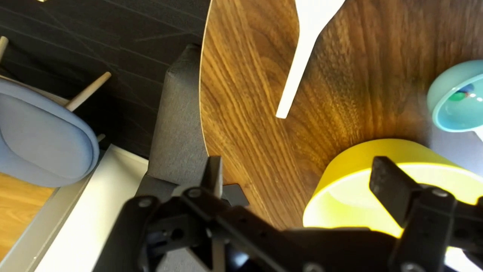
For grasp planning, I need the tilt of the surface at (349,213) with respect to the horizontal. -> 73°
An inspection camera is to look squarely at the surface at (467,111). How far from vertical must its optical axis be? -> 39°
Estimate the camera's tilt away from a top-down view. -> 43°
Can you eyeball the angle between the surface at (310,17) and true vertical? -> 85°
